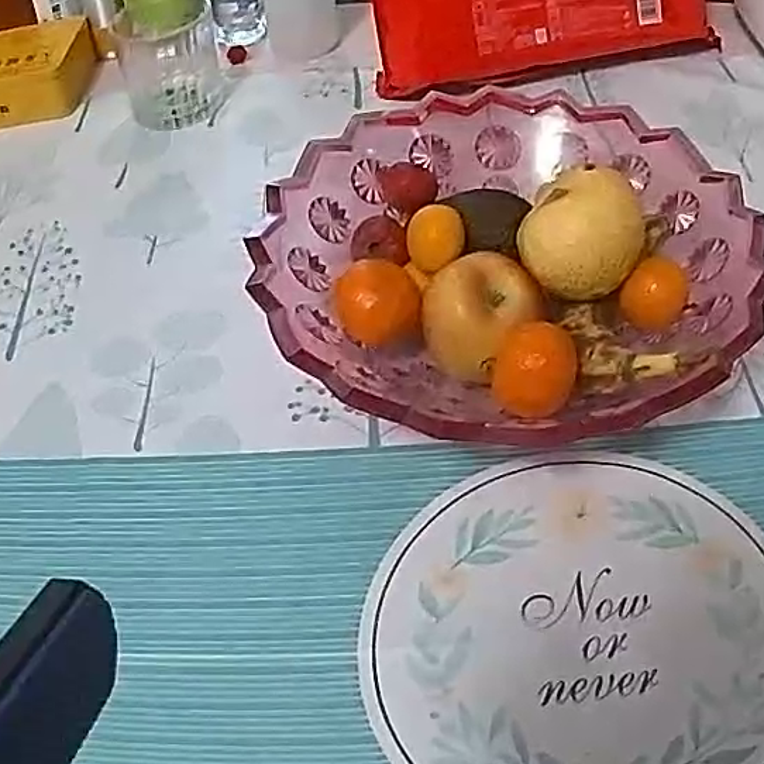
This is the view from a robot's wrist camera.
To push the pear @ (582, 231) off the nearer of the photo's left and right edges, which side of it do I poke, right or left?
left
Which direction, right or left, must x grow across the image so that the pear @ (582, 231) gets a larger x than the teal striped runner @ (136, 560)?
right
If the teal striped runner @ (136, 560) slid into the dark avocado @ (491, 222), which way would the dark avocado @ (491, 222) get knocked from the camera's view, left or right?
right
